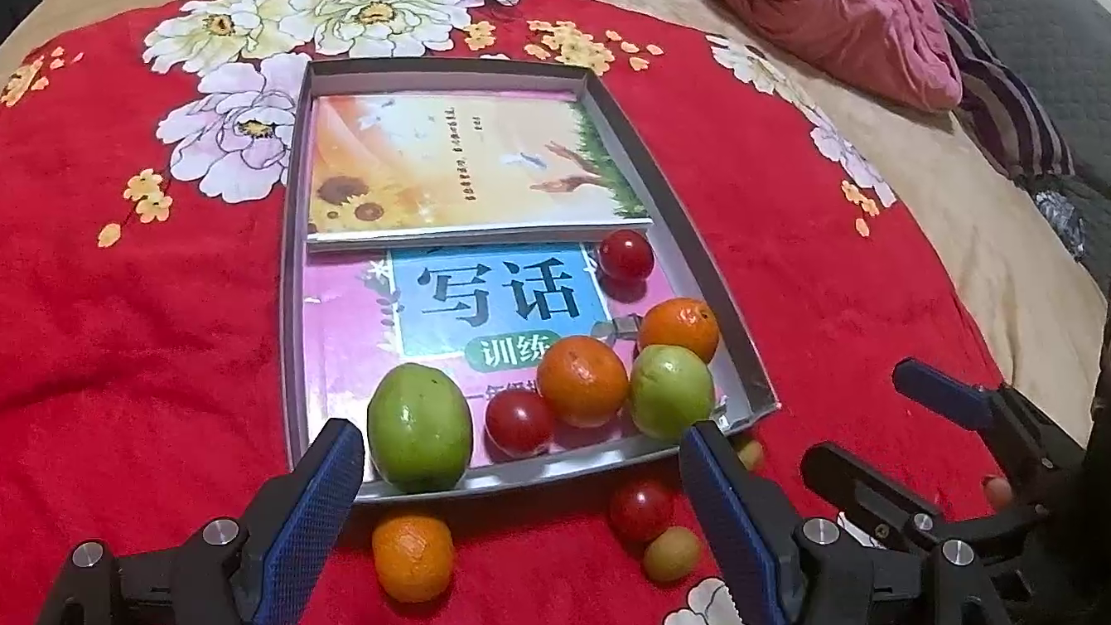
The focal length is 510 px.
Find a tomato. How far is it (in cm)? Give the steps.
Location: (520, 422)
Endpoints: (485, 422), (554, 422)
Apparent size = 554 - 485 = 69 px
Physical size ~ 2.9 cm
Depth = focal length * physical size / apparent size = 510 * 2.9 / 69 = 21.4 cm
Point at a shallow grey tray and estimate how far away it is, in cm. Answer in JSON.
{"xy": [686, 261], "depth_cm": 30.2}
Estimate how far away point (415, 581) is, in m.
0.17
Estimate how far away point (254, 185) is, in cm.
27.7
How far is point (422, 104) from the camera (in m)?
0.34
